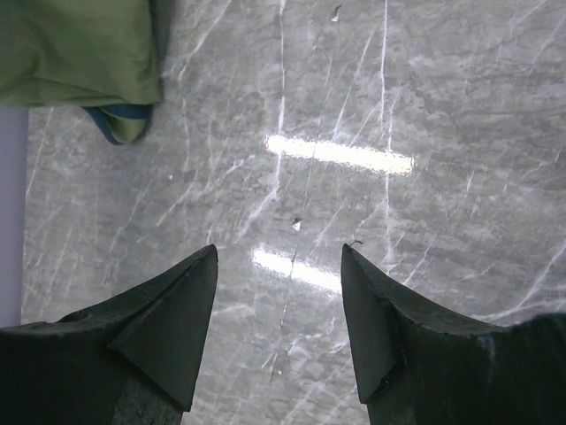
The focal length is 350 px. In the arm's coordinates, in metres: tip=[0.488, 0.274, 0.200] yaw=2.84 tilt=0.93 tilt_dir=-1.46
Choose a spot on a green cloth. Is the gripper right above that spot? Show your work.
Green cloth: pixel (72, 52)
Going straight down, the gripper lands at: (382, 222)
Gap right in the picture ≈ -0.323 m
Gap up in the picture ≈ 0.181 m
Picture right, in the arm's axes = (cos(yaw), sin(yaw)) = (cos(2.84), sin(2.84)) = (-0.955, 0.297)
Picture up, in the arm's axes = (-sin(yaw), cos(yaw)) = (-0.297, -0.955)
Move = gap right × picture right + gap up × picture up = -0.323 × (-0.955, 0.297) + 0.181 × (-0.297, -0.955) = (0.255, -0.269) m
Goal = tip + move = (0.488, 0.274) + (0.255, -0.269) = (0.743, 0.005) m
Distance to move = √(0.255² + (-0.269)²) = 0.371 m
Lined up (within 0.02 m)? 0.371 ≥ 0.02, so no
